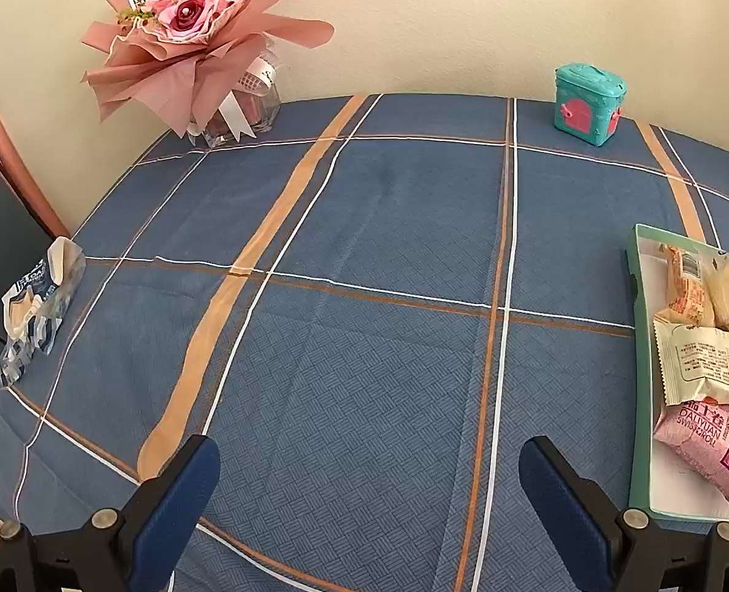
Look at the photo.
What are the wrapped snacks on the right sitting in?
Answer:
They are sitting in a shallow box with a green rim.
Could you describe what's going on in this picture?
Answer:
A gripper with two dark fingers reaches over a table covered with a blue cloth. Around the table are a wrapped bouquet, a small teal container, a crumpled plastic package and a box of wrapped snacks. A plain, pale wall stands behind it all.
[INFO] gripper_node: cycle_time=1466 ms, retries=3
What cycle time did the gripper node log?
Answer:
1466 ms
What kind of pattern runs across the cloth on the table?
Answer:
Crossing white and orange-brown lines
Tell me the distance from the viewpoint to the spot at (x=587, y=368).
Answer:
Approximately 22.5cm
